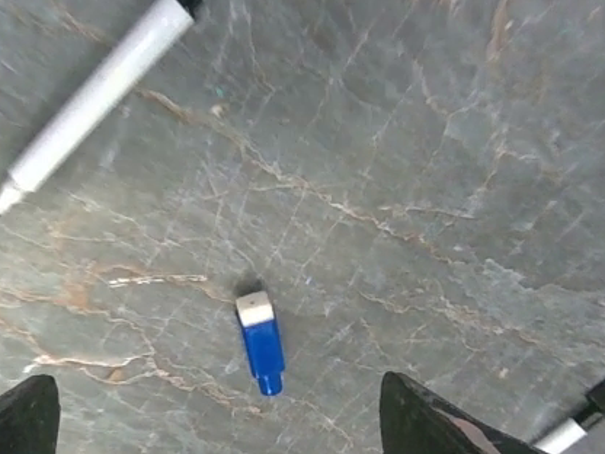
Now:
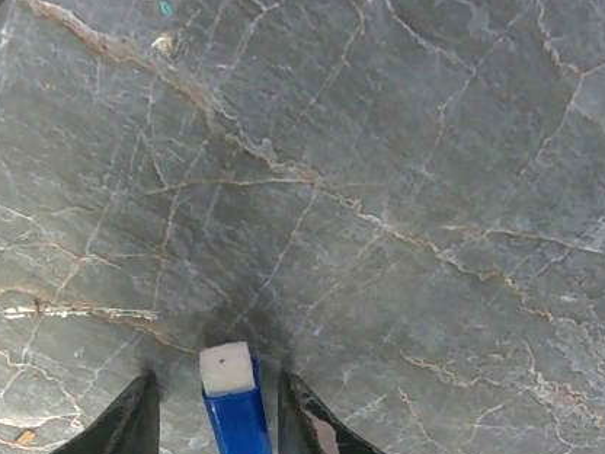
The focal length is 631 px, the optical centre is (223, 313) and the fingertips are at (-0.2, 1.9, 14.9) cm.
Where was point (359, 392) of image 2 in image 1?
[336, 322]
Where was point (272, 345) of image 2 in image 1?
[280, 293]
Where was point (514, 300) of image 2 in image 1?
[426, 251]
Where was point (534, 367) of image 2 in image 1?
[443, 296]
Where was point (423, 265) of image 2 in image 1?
[370, 233]
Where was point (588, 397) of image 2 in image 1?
[479, 314]
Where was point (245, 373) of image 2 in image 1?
[267, 310]
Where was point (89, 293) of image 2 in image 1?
[164, 266]
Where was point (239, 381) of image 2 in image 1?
[264, 316]
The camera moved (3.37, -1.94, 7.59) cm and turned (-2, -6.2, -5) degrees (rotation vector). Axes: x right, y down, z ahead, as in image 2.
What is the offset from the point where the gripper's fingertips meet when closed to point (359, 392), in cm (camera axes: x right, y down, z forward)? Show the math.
Same point in image 1: (336, 322)
Lens distortion: small
Corrected for the turn = (336, 322) rotated by (2, 6.2, 5) degrees = (408, 313)
Parallax in y = 313 − 392 = -79 px
Pixels from centre = 313 − 313 = 0 px
Depth = (focal length × move down − pixels from centre × move ahead) / parallax = (631 × (-1.94) − 0 × 7.59) / (-79) = (-1224.14 − 0) / (-79) = -1224.14 / (-79) = 15.5 cm
Right of the camera = (x − centre x) × depth / focal length = (359 − 223) × 15.5 / 631 = 3.3 cm
Down from the camera = (y − centre y) × depth / focal length = (392 − 313) × 15.5 / 631 = 1.9 cm
From the fingertips = (right, down, depth) − fingertips = (3.3, 1.9, 15.5) − (-0.2, 1.9, 14.9) = (3.5, 0.0, 0.6) cm
Between the fingers? maybe
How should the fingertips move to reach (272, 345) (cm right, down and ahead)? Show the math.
Same point in image 1: (280, 293)
Lens distortion: small
Corrected for the turn = (280, 293) rotated by (2, 6.2, 5) degrees = (352, 279)
Parallax in x = 352 − 272 = 80 px
Pixels from centre = 352 − 223 = 129 px
Depth = (focal length × move right − pixels from centre × move ahead) / parallax = (631 × 3.37 − 129 × 7.59) / 80 = (2126.47 − 979.11) / 80 = 1147.36 / 80 = 14.3 cm
Right of the camera = (x − centre x) × depth / focal length = (272 − 223) × 14.3 / 631 = 1.1 cm
Down from the camera = (y − centre y) × depth / focal length = (345 − 313) × 14.3 / 631 = 0.7 cm
From the fingertips = (right, down, depth) − fingertips = (1.1, 0.7, 14.3) − (-0.2, 1.9, 14.9) = (1.3, -1.2, -0.6) cm
Between the fingers? maybe
